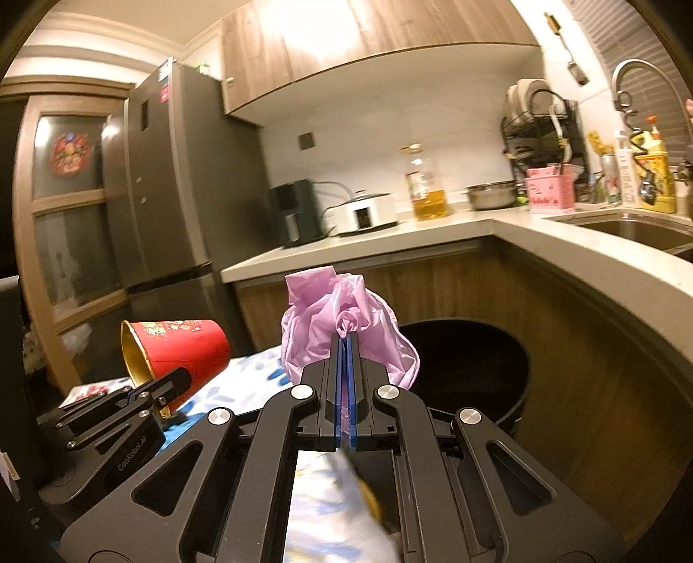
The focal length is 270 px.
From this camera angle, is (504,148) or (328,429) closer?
(328,429)

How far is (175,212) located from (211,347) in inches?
33.58

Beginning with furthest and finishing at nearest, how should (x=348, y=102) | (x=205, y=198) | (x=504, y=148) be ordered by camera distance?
(x=348, y=102) → (x=504, y=148) → (x=205, y=198)

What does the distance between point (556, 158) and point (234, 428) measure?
121.1cm

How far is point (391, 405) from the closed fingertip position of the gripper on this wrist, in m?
0.057

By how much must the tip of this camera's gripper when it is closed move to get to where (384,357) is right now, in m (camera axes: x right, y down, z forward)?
(0.020, 0.006, 0.002)

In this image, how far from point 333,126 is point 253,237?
2.371 ft

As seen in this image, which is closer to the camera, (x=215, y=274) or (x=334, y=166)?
(x=215, y=274)

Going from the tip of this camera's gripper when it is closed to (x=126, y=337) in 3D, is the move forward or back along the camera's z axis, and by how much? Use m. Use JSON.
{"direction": "forward", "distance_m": 0.033}

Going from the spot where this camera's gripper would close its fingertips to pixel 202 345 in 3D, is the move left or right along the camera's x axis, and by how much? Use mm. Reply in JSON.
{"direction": "left", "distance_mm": 116}

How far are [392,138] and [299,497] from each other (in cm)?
139.3

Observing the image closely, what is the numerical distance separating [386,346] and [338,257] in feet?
2.337

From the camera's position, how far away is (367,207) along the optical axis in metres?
1.012

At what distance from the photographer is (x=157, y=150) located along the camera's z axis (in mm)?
764

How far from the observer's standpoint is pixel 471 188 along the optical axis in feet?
3.332

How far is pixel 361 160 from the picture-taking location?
1265 millimetres

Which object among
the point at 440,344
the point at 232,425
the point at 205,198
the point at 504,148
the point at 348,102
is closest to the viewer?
the point at 232,425

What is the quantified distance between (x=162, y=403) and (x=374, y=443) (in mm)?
130

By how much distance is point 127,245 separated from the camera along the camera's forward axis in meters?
0.953

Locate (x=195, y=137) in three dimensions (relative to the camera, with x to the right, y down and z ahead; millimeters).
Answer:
(-608, -564, 846)

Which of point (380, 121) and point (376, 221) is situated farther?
point (380, 121)

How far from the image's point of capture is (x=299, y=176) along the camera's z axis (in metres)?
1.363

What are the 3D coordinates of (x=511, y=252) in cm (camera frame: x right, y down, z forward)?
(45.6, -6.3, 61.0)

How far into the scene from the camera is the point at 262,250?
4.140 feet

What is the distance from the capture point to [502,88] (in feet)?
3.093

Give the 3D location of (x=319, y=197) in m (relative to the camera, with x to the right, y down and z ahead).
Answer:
(-0.127, -0.412, 1.357)

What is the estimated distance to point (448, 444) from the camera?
65 mm
